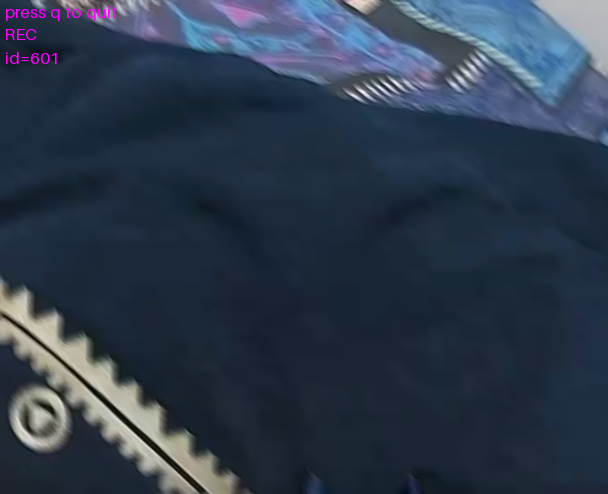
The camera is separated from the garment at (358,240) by 14 cm.
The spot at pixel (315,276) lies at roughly 14 cm from the camera.
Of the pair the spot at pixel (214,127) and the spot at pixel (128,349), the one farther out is the spot at pixel (214,127).
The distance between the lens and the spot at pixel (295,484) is 10 cm.
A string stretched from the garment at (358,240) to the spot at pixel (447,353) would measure 4 cm.
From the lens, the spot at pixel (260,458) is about 11 cm away.
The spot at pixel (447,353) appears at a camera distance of 13 cm.
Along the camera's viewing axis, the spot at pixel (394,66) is 41 cm out.
